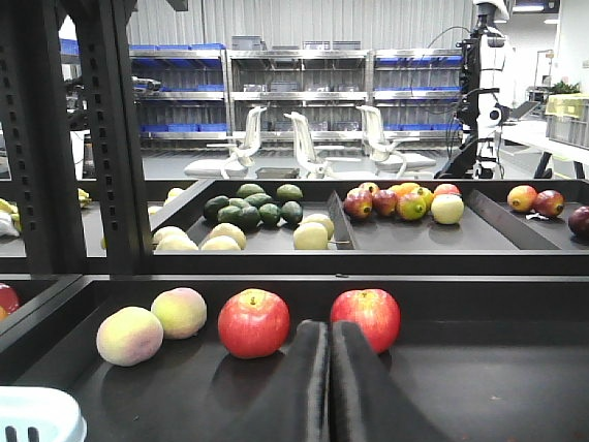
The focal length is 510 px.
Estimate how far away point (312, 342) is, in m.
0.104
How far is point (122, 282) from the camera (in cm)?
81.1
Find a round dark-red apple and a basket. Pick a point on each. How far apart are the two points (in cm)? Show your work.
Round dark-red apple: pixel (373, 309), depth: about 68.8 cm
Basket: pixel (42, 422), depth: about 36.3 cm
Offset in the image plane: about 26.3 cm
Depth offset = 68.8 - 36.3 = 32.5 cm
Distance = sqrt(offset in the image plane^2 + depth offset^2) = sqrt(26.3^2 + 32.5^2) = 41.8 cm
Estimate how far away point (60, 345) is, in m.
0.696
